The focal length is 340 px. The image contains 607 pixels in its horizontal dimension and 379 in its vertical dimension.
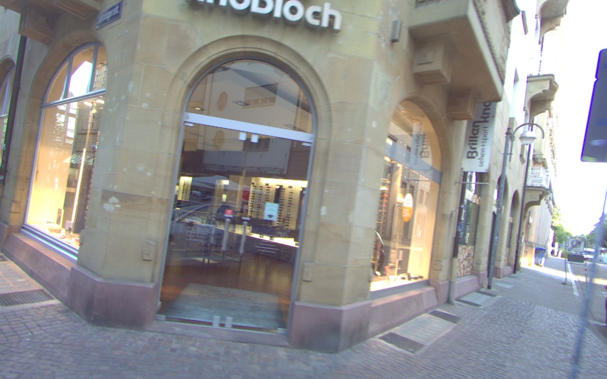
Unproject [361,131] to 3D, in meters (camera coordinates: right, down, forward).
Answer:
(0.64, -0.62, 3.86)

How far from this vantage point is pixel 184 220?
11.9 feet

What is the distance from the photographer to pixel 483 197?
10.2m

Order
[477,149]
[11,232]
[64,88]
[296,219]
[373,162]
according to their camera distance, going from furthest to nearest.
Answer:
[296,219] → [477,149] → [11,232] → [64,88] → [373,162]

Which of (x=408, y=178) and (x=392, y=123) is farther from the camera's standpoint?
(x=408, y=178)

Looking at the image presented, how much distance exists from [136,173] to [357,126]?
94.9 inches

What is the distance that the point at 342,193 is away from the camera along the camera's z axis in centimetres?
378

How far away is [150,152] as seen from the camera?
11.6 ft

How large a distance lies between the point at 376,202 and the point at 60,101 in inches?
236

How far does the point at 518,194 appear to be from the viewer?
15931 millimetres

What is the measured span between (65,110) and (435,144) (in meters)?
7.23

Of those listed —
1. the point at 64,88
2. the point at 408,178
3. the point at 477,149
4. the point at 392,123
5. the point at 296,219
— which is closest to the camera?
the point at 392,123

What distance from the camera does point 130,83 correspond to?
11.6 feet

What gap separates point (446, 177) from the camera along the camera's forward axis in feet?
22.9

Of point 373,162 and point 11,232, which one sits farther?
point 11,232

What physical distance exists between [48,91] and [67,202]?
6.84 feet

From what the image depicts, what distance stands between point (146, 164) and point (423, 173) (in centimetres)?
456

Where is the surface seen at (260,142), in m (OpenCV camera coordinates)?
(-0.50, -0.53, 4.00)

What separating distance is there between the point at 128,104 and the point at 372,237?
3.07 metres

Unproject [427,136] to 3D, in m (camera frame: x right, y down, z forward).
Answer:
(2.62, -1.07, 7.36)

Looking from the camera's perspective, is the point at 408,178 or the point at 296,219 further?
the point at 296,219

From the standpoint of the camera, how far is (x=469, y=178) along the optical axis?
7.39 meters

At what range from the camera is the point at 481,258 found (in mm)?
10072
